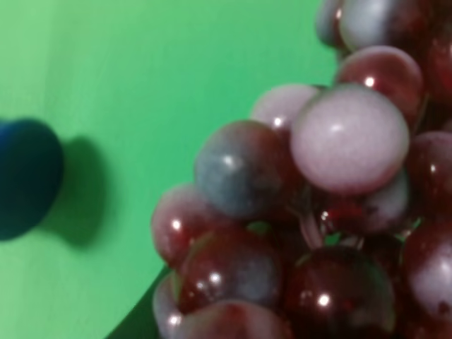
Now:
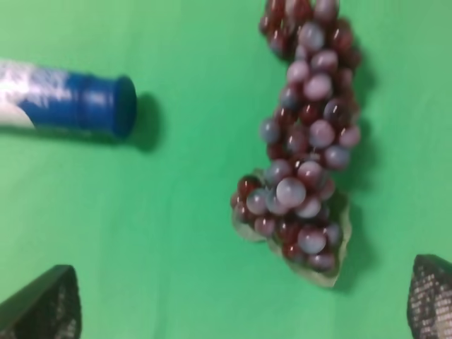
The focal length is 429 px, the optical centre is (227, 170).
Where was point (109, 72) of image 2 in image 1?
[19, 90]
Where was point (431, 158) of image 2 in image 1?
out of view
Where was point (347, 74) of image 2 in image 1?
out of view
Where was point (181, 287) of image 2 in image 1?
out of view
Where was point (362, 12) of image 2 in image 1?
out of view
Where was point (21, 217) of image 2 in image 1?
out of view
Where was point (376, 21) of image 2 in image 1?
out of view
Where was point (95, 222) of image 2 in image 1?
out of view
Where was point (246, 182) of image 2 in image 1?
out of view
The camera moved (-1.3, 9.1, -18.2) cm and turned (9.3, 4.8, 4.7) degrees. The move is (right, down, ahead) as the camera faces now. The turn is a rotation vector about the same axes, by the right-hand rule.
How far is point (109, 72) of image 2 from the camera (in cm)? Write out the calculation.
In image 1: (19, 90)
Lens distortion: small
Corrected for the turn = (19, 90) rotated by (-9.3, -4.8, -4.7) degrees = (-27, 178)
Parallax in x = -27 - 109 = -136 px
Pixels from centre = -27 - 227 = -254 px
Depth = (focal length * move right - pixels from centre * move ahead) / parallax = (429 * (-1.3) - (-254) * (-18.2)) / (-136) = (-557.7 - 4622.8) / (-136) = -5180.5 / (-136) = 38.1 cm
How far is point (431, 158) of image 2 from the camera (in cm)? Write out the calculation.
In image 1: out of view, so can't triangulate
Depth by eye ≈ 35.7 cm
